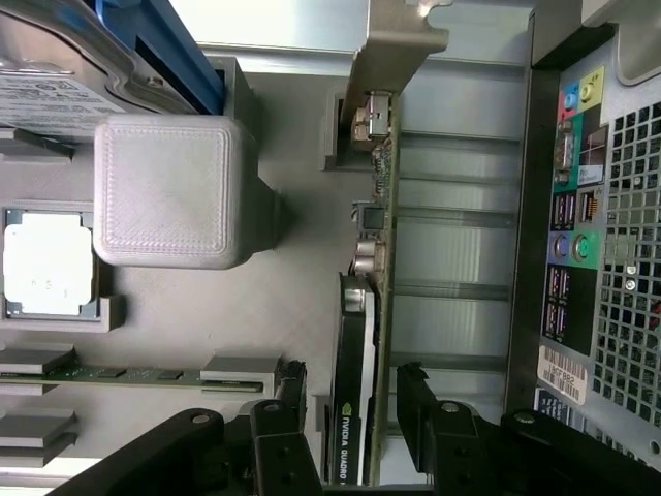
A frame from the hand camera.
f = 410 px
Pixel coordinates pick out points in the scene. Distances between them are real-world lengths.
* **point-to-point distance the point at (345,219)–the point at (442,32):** 5 inches
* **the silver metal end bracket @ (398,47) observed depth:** 4 inches
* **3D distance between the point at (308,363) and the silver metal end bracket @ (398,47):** 7 inches
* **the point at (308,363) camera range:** 9 inches
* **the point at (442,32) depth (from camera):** 4 inches
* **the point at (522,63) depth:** 9 inches
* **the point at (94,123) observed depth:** 6 inches
